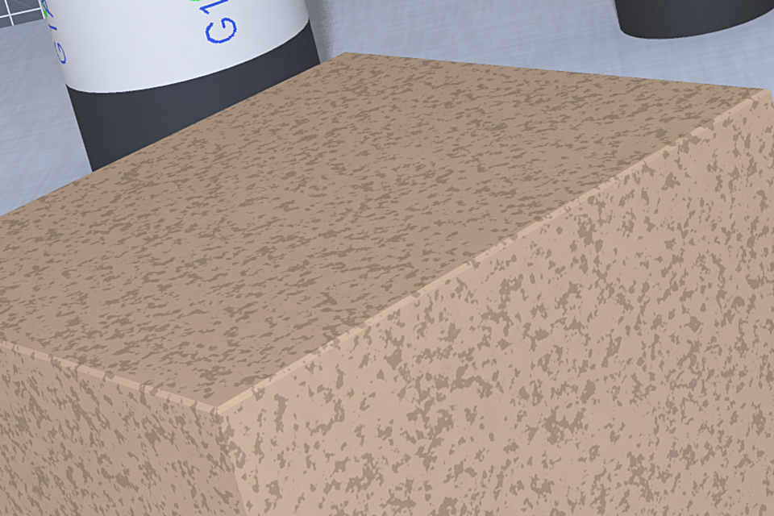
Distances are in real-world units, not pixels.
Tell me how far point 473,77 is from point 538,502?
11.2cm

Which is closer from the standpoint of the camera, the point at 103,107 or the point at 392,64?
the point at 392,64

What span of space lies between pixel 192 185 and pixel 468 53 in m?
0.37

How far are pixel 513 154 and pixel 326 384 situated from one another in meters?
0.08

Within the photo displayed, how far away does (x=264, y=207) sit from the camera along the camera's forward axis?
38.7cm

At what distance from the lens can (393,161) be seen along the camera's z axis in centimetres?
39.5

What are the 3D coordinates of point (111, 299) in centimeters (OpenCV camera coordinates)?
(-4.9, 0.7, 36.1)

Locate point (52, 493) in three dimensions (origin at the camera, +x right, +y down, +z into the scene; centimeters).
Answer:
(-6.0, 4.2, 36.4)

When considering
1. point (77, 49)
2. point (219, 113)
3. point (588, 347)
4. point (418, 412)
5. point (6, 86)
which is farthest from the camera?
point (6, 86)

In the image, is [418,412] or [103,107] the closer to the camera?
[418,412]

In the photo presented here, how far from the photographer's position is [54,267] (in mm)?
384

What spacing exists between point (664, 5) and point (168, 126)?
0.18m

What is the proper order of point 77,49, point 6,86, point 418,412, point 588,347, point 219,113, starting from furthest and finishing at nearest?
point 6,86
point 77,49
point 219,113
point 588,347
point 418,412

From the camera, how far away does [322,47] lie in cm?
82.7

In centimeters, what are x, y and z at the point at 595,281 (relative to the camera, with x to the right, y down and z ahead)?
(3.7, 0.4, 35.9)

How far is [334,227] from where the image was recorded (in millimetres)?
368

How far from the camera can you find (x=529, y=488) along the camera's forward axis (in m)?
0.35

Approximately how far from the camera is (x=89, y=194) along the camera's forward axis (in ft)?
1.38

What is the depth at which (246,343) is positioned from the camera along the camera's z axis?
32.8 centimetres

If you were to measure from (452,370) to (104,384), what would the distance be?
5.7 cm

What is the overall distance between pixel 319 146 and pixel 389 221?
0.05 metres

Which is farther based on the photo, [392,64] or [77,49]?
[77,49]

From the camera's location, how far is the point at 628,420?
14.54 inches
